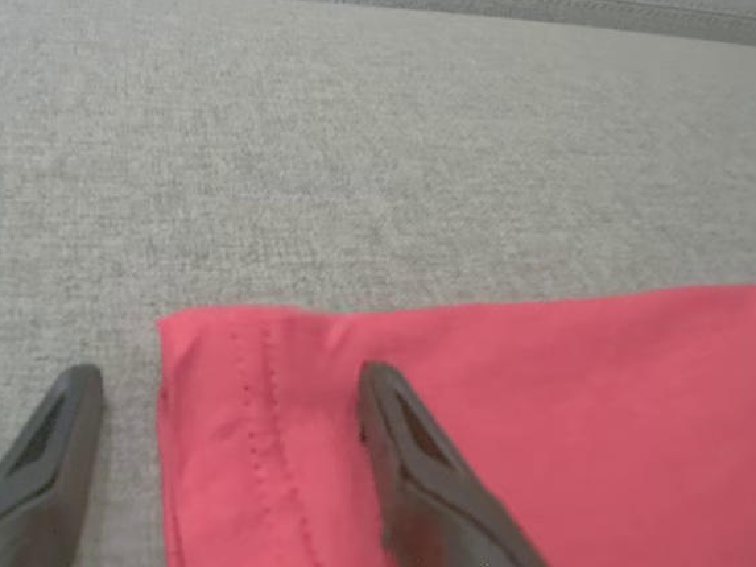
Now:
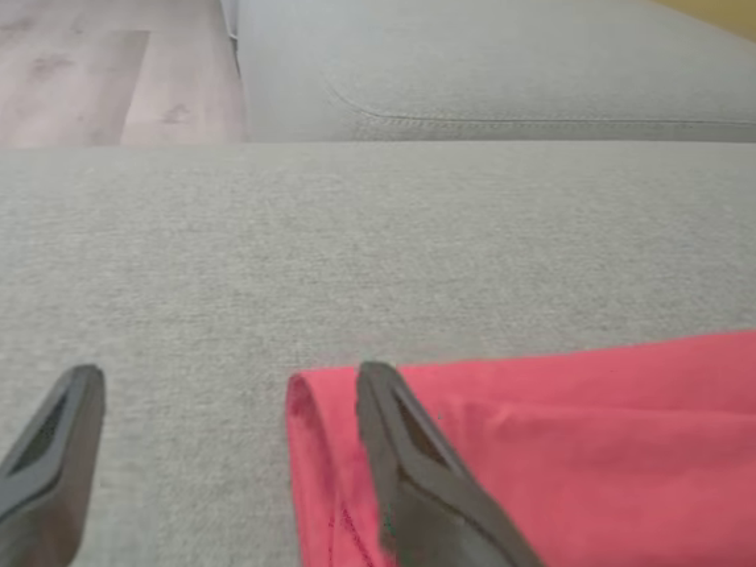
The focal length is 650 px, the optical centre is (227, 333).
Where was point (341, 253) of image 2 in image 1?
[349, 246]
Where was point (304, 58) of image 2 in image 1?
out of view
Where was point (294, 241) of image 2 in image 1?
[261, 211]
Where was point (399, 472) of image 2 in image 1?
on the gripper
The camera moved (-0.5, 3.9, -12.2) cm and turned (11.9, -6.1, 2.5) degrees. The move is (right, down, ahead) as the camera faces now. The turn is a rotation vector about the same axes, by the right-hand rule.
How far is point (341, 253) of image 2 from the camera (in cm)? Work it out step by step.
Match in image 1: (349, 246)
Lens distortion: small
Without the rotation = (349, 246) rotated by (-11.9, 6.1, -2.5) degrees = (420, 374)
Disparity in y = 374 - 253 = 121 px
Pixels from centre = 374 - 333 = 41 px
Depth = (focal length * move down - pixels from centre * move ahead) / disparity = (650 * 3.9 - 41 * (-12.2)) / 121 = (2535 - (-500.2)) / 121 = 3035.2 / 121 = 25.1 cm
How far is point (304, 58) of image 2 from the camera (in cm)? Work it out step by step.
Match in image 1: out of view, so can't triangulate
Estimated depth: about 70.8 cm
